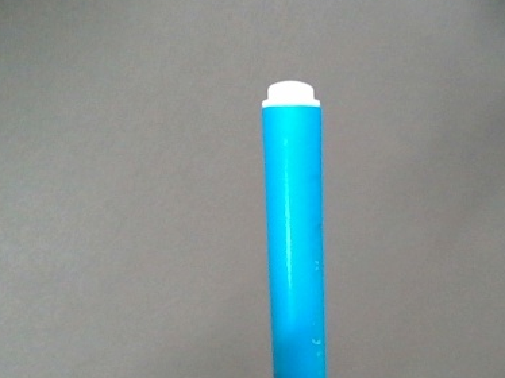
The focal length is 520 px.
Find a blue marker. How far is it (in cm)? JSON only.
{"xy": [290, 110], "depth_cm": 12.8}
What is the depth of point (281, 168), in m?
0.131
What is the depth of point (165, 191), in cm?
36.7
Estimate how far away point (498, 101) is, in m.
0.392
